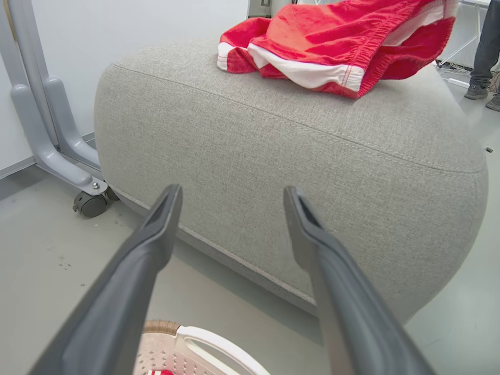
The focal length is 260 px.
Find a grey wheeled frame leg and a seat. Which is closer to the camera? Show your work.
Grey wheeled frame leg: pixel (33, 128), depth ≈ 53.5 cm
Seat: pixel (282, 156), depth ≈ 27.0 cm
Compare the depths: 27.0 < 53.5
Answer: seat
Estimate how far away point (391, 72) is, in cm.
28.4
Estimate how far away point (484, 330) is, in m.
0.437
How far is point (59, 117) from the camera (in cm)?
57.5
